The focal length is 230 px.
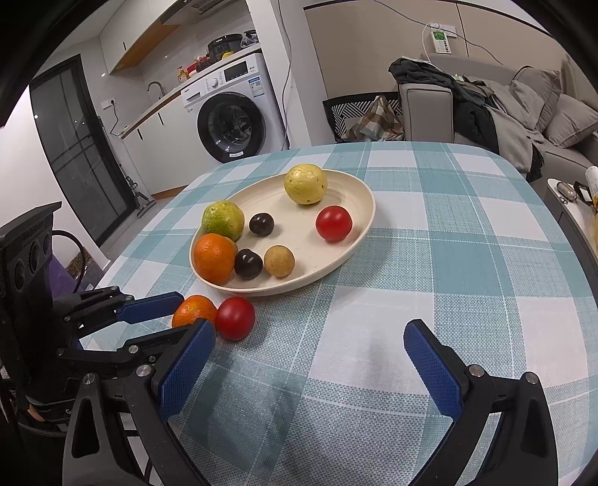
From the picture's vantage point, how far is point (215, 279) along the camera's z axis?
0.582 feet

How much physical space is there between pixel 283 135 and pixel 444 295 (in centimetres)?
124.8

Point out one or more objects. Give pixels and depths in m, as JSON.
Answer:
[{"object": "round table", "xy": [467, 262], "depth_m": 0.161}, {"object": "tomato", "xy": [236, 318], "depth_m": 0.149}, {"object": "washing machine", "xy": [232, 120], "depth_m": 1.285}]

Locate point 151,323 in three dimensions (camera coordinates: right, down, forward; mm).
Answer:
(-168, 69, 193)

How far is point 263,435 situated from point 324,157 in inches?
15.89

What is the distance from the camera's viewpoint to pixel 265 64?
85.0 centimetres

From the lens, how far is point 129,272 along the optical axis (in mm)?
281

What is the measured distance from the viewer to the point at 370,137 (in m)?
1.289

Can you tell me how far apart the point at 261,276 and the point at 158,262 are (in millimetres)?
188

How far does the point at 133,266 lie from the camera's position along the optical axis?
0.952 feet

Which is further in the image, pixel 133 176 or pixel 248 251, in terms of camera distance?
pixel 133 176

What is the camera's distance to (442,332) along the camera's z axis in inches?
5.05

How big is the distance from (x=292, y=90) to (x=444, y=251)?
115.9cm

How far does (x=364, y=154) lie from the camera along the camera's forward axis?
360mm

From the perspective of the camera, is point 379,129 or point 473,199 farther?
point 379,129

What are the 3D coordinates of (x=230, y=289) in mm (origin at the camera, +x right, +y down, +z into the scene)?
(-59, 23, 162)

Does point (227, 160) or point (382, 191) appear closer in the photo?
point (382, 191)

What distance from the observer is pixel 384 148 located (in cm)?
36.8
